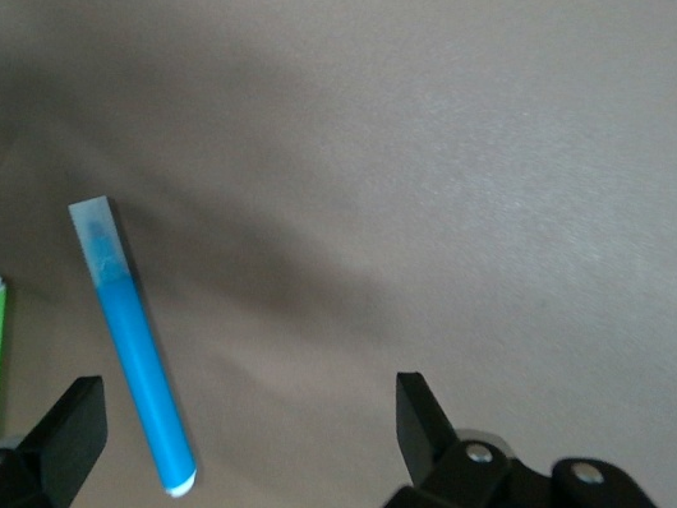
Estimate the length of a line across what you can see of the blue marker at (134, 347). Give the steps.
True size ≈ 1.5 cm
Endpoints: (117, 353), (155, 341)
Size in the image = √((155 - 117)² + (353 - 341)²) = 40 px
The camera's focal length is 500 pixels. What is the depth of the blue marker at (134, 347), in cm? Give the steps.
Depth = focal length × true size / size in the image = 500 × 1.5 / 40 = 18.8 cm
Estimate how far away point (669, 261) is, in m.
0.19
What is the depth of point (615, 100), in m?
0.19
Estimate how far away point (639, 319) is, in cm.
19.7
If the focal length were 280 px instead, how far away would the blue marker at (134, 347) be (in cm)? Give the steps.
Depth = focal length × true size / size in the image = 280 × 1.5 / 40 = 10.5 cm
